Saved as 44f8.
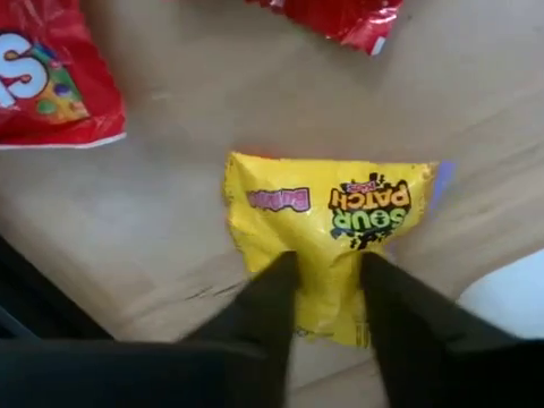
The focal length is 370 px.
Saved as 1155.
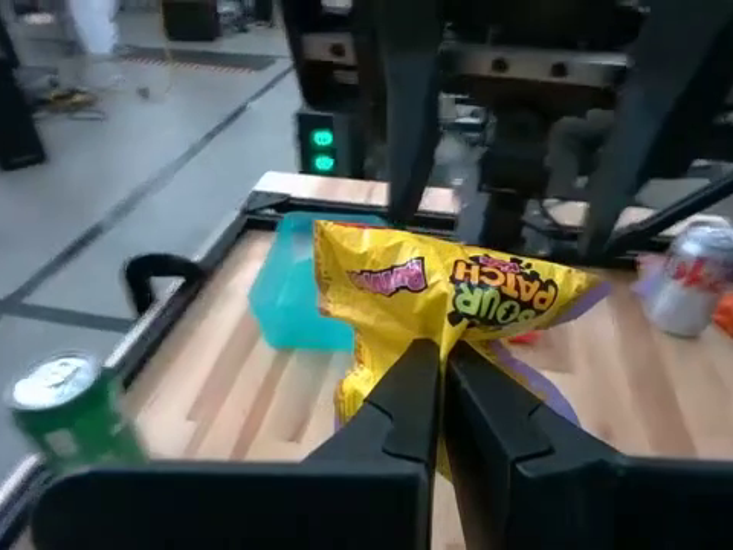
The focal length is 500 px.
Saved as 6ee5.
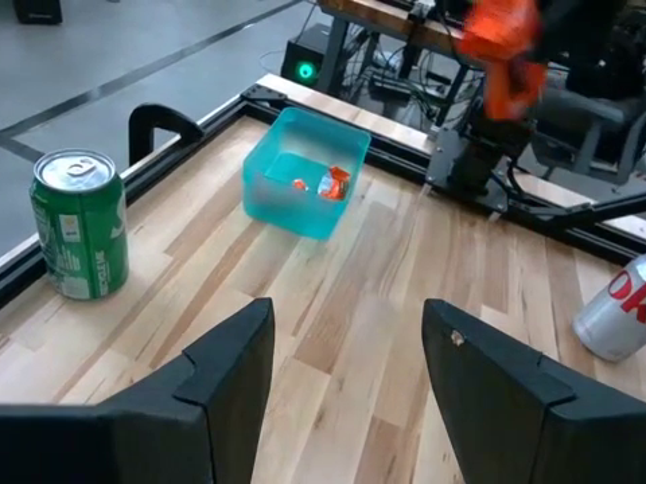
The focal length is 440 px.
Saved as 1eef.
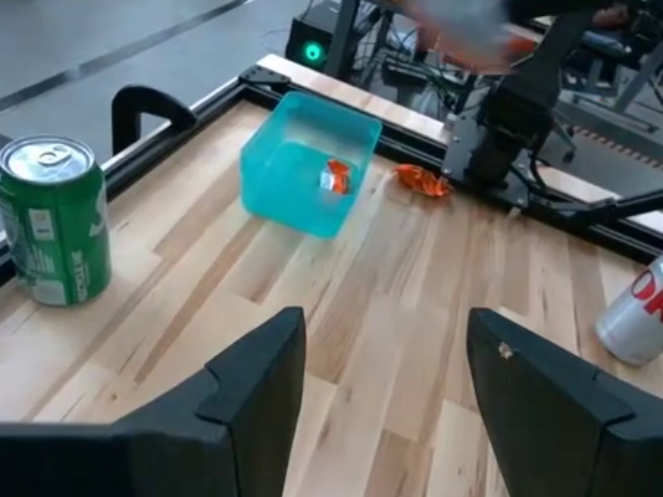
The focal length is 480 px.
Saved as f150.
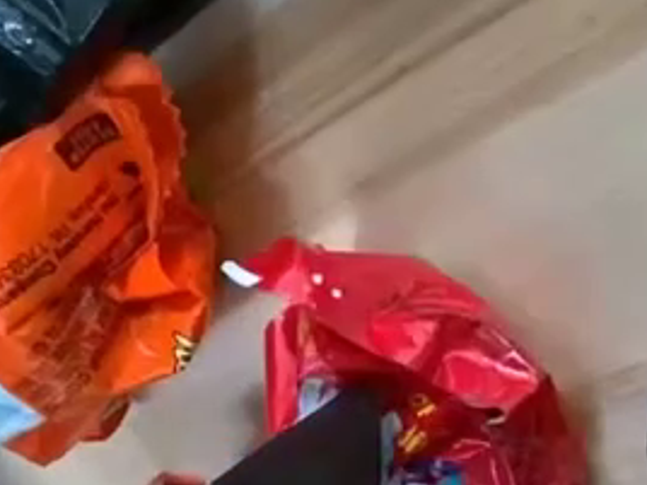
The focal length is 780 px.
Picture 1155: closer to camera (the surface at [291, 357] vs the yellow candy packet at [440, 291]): The yellow candy packet at [440, 291]
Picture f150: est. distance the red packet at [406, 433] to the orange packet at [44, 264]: 5 cm
